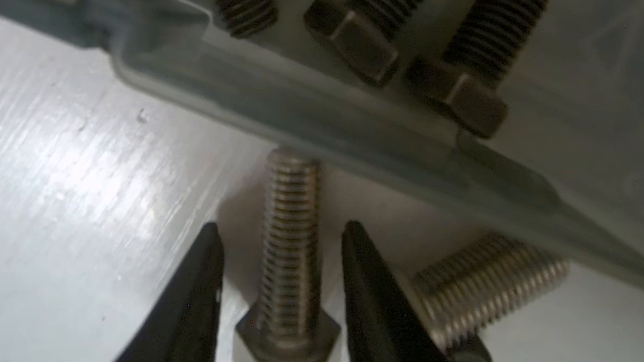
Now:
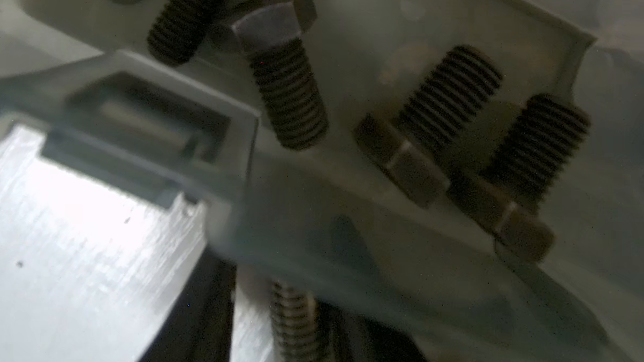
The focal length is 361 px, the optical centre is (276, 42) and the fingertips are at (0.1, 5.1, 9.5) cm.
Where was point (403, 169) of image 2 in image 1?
[347, 39]
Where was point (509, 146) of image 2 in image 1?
[466, 27]
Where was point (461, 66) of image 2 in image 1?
out of view
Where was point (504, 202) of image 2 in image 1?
[456, 74]
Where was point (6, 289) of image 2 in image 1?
out of view
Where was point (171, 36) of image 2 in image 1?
out of view
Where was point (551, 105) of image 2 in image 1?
out of view
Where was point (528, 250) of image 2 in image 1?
[480, 122]
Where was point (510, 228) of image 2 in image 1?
[461, 99]
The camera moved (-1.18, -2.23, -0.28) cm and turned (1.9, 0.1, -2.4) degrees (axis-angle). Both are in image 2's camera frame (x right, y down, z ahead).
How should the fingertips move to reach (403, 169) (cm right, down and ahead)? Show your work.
Same point in image 1: (347, 39)
Lens distortion: small
Without the rotation = (347, 39) rotated by (-1.9, -0.1, 2.4) degrees = (346, 54)
Parallax in y = 54 - 169 = -115 px
Pixels from centre = 54 - 42 = 12 px
Depth = (focal length * move down - pixels from centre * move ahead) / parallax = (361 * (-2.23) - 12 * (-0.28)) / (-115) = (-805.03 - (-3.36)) / (-115) = -801.67 / (-115) = 7.0 cm
Right of the camera: about 2.5 cm
Down from the camera: about 2.3 cm
From the fingertips = (right, down, depth) - fingertips = (2.5, 2.3, 7.0) - (0.1, 5.1, 9.5) = (2.4, -2.8, -2.5) cm
Between the fingers? no
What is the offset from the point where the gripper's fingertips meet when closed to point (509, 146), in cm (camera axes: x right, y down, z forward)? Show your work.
Same point in image 1: (466, 27)
Lens distortion: small
Without the rotation = (466, 27) rotated by (-1.9, -0.1, 2.4) degrees = (465, 47)
Parallax in y = 47 - 146 = -99 px
Pixels from centre = 47 - 42 = 5 px
Depth = (focal length * move down - pixels from centre * move ahead) / parallax = (361 * (-2.23) - 5 * (-0.28)) / (-99) = (-805.03 - (-1.4)) / (-99) = -803.63 / (-99) = 8.1 cm
Right of the camera = (x - centre x) * depth / focal length = (509 - 276) * 8.1 / 361 = 5.2 cm
Down from the camera = (y - centre y) * depth / focal length = (146 - 42) * 8.1 / 361 = 2.3 cm
From the fingertips = (right, down, depth) - fingertips = (5.2, 2.3, 8.1) - (0.1, 5.1, 9.5) = (5.1, -2.8, -1.4) cm
Between the fingers? no
